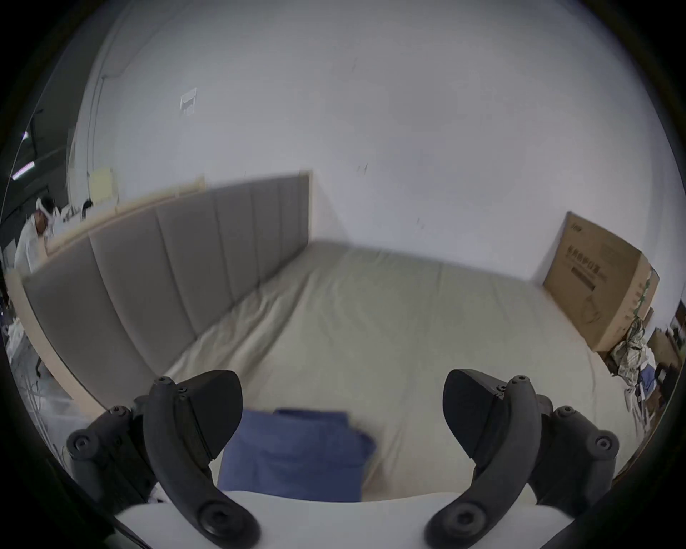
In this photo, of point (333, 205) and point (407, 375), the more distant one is point (333, 205).
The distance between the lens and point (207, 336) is 0.453 meters.
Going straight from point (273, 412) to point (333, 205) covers 0.980 meters.
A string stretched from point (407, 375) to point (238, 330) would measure 0.450 meters.
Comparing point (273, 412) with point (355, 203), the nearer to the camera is point (273, 412).
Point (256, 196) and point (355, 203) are 0.563 meters apart.
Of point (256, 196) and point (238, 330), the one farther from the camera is point (256, 196).
